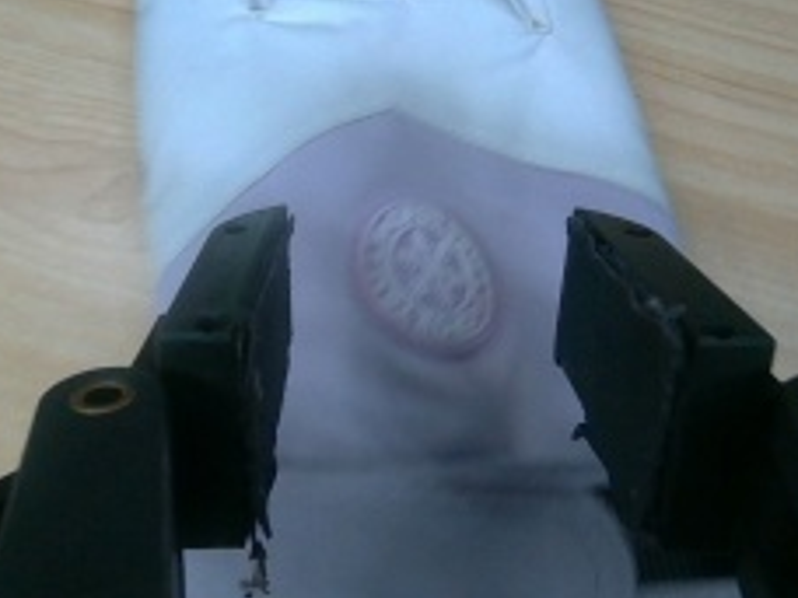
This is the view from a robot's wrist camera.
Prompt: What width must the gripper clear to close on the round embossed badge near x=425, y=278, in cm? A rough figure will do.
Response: 2

